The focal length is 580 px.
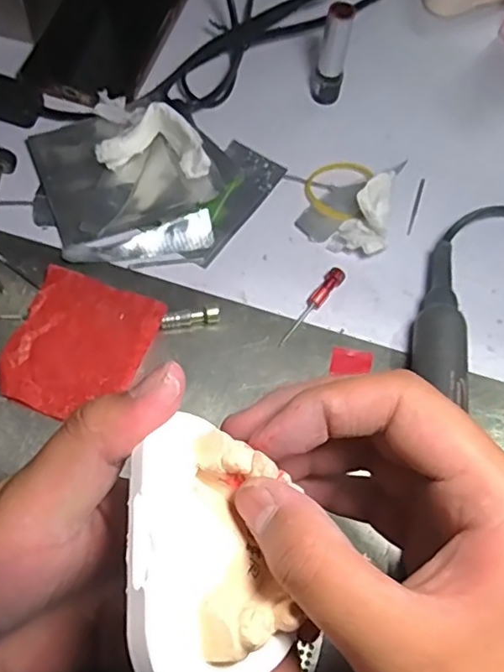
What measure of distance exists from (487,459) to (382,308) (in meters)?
0.185

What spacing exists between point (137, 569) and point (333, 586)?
0.051 m

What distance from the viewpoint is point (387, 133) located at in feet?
1.323

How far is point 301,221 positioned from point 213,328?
0.091m

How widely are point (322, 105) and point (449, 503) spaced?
12.58 inches

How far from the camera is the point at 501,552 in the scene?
0.152 meters

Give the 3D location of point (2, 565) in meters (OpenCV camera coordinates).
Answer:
(-0.071, 0.066, 0.158)

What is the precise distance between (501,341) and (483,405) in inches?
1.71

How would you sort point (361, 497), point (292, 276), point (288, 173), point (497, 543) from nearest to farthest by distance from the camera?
point (497, 543), point (361, 497), point (292, 276), point (288, 173)

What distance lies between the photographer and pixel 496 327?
34.0 centimetres

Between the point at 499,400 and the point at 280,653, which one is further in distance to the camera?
the point at 499,400

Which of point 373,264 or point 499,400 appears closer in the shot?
point 499,400

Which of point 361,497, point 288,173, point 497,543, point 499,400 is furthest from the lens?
point 288,173

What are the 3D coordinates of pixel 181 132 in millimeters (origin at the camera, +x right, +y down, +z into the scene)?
(-42, -117, 353)

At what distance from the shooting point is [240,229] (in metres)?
0.361

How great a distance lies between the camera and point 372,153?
1.298 ft

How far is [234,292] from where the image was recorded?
0.343 m

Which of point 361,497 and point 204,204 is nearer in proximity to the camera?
point 361,497

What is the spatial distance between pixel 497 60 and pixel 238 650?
436 mm

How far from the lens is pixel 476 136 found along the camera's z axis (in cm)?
40.6

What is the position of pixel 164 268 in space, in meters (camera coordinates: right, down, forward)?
(-0.052, -0.039, 0.346)

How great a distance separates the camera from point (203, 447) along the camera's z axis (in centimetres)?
17.3

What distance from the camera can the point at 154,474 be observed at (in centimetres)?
16.1
